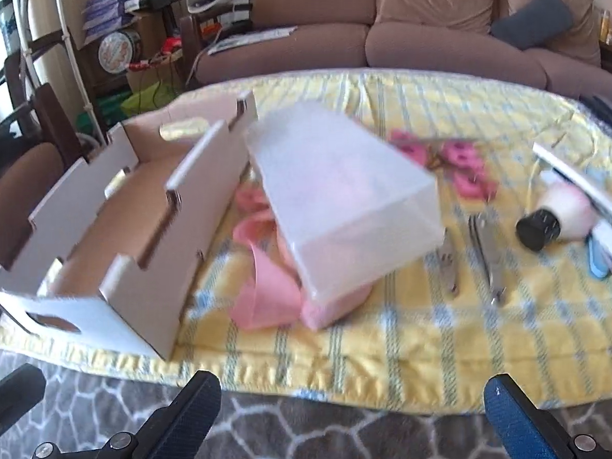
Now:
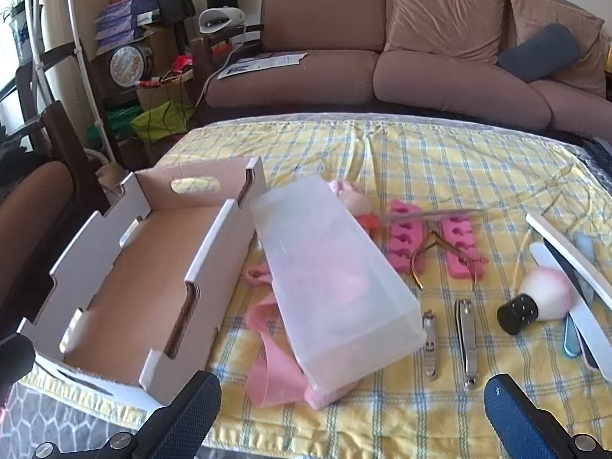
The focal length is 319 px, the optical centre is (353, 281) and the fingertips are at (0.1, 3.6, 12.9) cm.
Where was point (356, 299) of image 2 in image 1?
[360, 180]
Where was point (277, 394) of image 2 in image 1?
[267, 312]
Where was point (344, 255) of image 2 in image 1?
[344, 148]
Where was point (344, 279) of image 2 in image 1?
[345, 167]
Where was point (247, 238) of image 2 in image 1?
[238, 167]
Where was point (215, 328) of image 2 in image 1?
[199, 252]
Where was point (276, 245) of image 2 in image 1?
[269, 152]
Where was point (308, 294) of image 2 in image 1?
[305, 185]
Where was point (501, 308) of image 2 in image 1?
[520, 221]
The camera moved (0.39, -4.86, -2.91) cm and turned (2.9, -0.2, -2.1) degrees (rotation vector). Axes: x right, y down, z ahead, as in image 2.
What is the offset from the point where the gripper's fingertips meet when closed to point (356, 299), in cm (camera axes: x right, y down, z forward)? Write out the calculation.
In image 1: (360, 180)
Lens distortion: small
With the camera's turn undone = (360, 180) rotated by (-2.9, 0.2, 2.1) degrees = (364, 198)
Parallax in y = 198 - 299 = -101 px
Pixels from centre = 198 - 281 = -83 px
Depth = (focal length × move down - pixels from centre × move ahead) / parallax = (319 × (-4.86) - (-83) × (-2.91)) / (-101) = (-1550.34 - 241.53) / (-101) = -1791.87 / (-101) = 17.7 cm
Right of the camera = (x - centre x) × depth / focal length = (356 - 353) × 17.7 / 319 = 0.2 cm
Down from the camera = (y - centre y) × depth / focal length = (299 - 281) × 17.7 / 319 = 1.0 cm
Offset = (right, down, depth) - fingertips = (0.2, 1.0, 17.7) - (0.1, 3.6, 12.9) = (0.1, -2.6, 4.8) cm
Between the fingers? no
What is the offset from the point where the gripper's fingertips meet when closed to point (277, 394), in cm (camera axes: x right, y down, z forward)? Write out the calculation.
In image 1: (267, 312)
Lens distortion: too large to triangulate
Depth by eye ≈ 18.5 cm
Right of the camera ≈ -4.7 cm
Down from the camera ≈ 7.0 cm
Offset = (right, down, depth) - fingertips = (-4.7, 7.0, 18.5) - (0.1, 3.6, 12.9) = (-4.8, 3.4, 5.6) cm
Between the fingers? no
